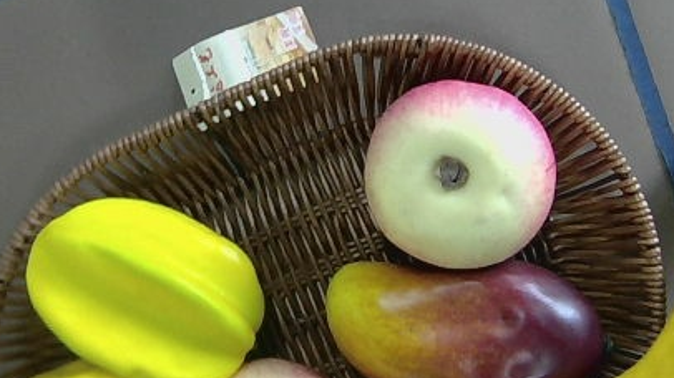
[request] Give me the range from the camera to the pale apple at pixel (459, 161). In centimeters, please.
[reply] 30 cm.
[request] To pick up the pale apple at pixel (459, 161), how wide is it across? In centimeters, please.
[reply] 8 cm.
